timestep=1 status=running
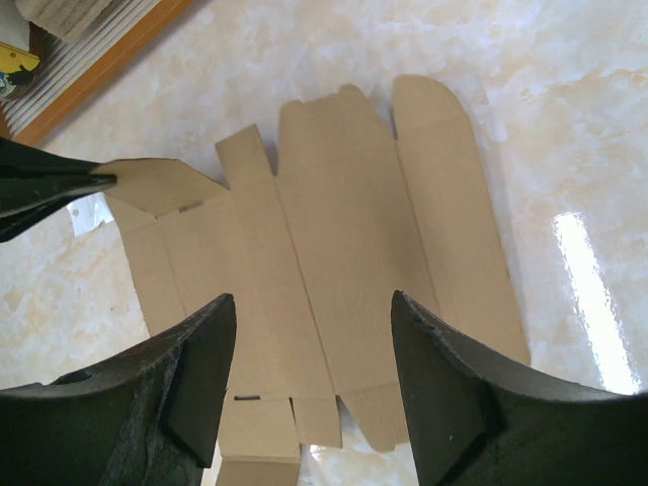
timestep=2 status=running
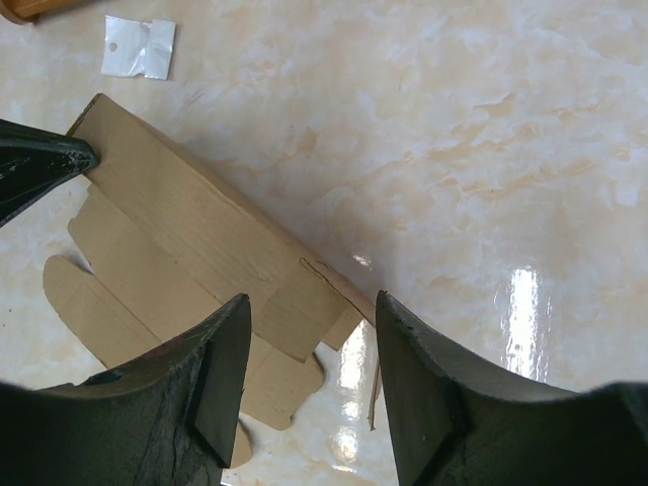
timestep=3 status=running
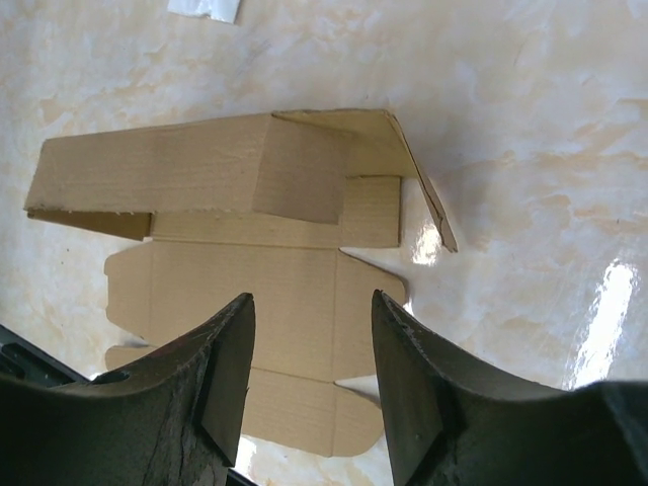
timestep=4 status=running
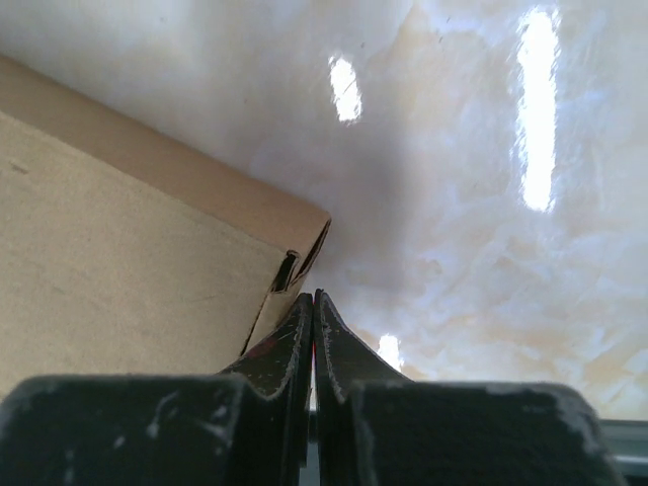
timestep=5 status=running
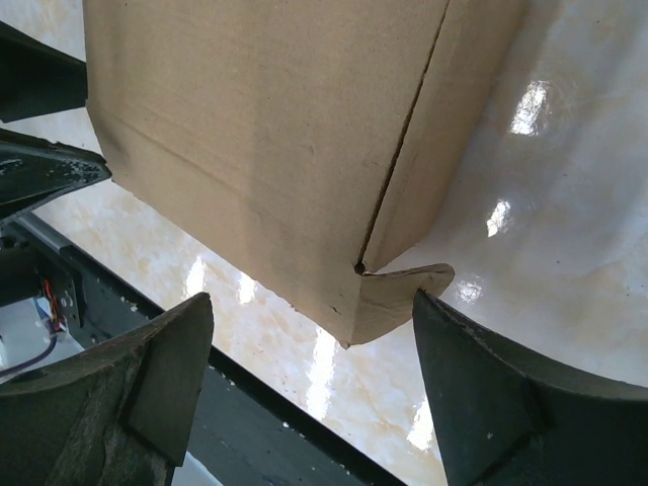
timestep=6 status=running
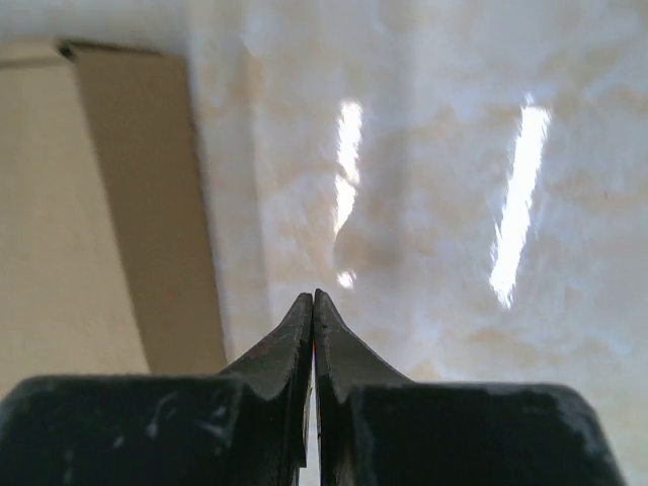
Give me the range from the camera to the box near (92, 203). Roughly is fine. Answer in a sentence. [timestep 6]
The estimated depth of the box near (92, 203) from the camera is 130 millimeters.
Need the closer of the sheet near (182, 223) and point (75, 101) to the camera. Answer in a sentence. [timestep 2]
Between the sheet near (182, 223) and point (75, 101), the one closer to the camera is the sheet near (182, 223).
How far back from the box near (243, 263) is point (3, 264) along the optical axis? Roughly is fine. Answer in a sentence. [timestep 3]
Point (3, 264) is farther from the camera than the box near (243, 263) by 139 millimeters.
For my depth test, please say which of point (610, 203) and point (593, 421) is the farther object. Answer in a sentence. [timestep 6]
Of point (610, 203) and point (593, 421), the camera is farther from point (610, 203).
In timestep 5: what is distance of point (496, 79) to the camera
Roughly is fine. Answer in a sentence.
The distance from the camera to point (496, 79) is 139 millimeters.
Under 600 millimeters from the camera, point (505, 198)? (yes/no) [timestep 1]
yes
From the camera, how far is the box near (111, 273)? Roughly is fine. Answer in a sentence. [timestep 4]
Judging by eye, the box near (111, 273) is 128 millimeters from the camera.
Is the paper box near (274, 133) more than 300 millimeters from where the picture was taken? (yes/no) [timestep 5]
no
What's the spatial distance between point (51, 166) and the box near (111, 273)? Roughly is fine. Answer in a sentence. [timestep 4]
The distance from point (51, 166) to the box near (111, 273) is 37 millimeters.
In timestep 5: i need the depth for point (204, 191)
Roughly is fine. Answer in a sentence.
Along the camera's viewing axis, point (204, 191) is 170 millimeters out.
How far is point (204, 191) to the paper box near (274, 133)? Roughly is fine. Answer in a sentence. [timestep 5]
Measured point to point, point (204, 191) and the paper box near (274, 133) are 52 millimeters apart.
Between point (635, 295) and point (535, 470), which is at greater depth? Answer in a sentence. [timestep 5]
Ranking point (635, 295) and point (535, 470) by depth, the farther comes out as point (635, 295).
